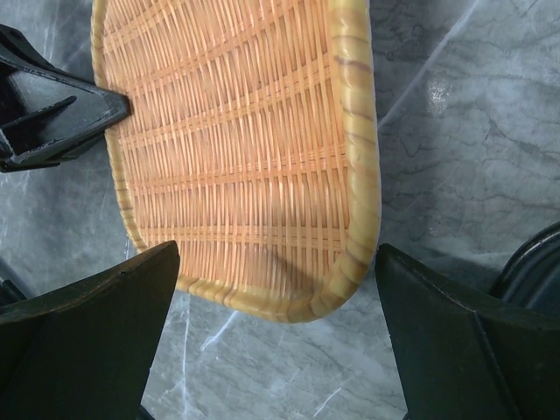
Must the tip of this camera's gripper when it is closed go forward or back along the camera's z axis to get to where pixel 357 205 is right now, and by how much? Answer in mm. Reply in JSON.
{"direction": "back", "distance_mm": 27}

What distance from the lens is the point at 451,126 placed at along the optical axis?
0.140 meters

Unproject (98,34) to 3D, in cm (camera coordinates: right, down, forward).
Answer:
(-12.6, -11.6, 22.8)

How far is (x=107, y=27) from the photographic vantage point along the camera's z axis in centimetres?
22.5

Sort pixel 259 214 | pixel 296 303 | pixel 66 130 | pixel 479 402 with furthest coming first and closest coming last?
pixel 66 130
pixel 259 214
pixel 296 303
pixel 479 402

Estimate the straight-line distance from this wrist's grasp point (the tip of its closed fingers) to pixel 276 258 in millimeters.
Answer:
23

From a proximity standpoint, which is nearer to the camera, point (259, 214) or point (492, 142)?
point (492, 142)

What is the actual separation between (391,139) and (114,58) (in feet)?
0.626

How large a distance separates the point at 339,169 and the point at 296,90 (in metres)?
0.044

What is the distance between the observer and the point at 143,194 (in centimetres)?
23.2

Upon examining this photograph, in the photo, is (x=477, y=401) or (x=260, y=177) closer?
(x=477, y=401)

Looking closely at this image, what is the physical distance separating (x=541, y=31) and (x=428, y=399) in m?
0.129

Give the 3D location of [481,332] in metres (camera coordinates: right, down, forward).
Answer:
(0.038, 0.024, 0.066)

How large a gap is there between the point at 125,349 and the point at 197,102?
138 mm

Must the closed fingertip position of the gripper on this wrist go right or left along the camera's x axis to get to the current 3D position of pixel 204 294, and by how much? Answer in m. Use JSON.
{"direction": "left", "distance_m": 0.041}

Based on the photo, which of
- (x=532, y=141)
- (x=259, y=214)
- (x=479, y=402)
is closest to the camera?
(x=479, y=402)

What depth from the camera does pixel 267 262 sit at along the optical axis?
17.4 centimetres

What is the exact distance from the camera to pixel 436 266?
0.151 m

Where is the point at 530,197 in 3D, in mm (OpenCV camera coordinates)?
(93, -4, 129)

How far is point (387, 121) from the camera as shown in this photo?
6.07 inches

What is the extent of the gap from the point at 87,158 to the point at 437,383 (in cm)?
31.1

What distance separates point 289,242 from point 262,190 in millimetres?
31

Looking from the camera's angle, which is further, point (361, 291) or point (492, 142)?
point (361, 291)

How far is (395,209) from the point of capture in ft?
0.518

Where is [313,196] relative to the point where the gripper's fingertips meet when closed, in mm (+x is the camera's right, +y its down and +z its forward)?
(18, -24, 8)

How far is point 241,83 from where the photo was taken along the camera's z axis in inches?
6.95

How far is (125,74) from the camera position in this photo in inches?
8.85
